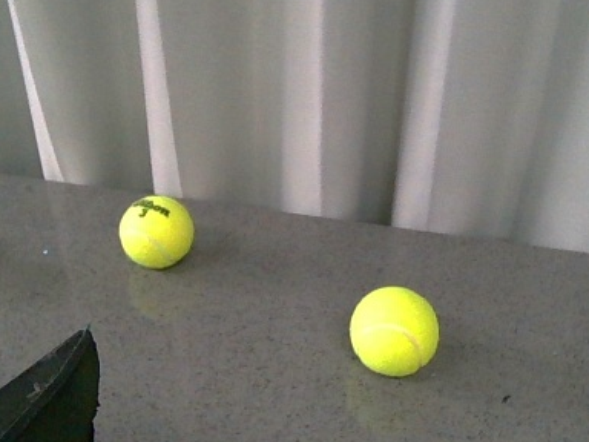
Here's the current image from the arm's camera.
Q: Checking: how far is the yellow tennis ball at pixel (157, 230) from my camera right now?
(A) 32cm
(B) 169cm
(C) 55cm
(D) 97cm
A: C
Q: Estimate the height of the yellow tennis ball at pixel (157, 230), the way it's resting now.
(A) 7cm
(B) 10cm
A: A
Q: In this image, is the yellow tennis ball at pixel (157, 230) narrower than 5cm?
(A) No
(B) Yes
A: A
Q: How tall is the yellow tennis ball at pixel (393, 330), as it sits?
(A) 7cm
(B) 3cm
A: A
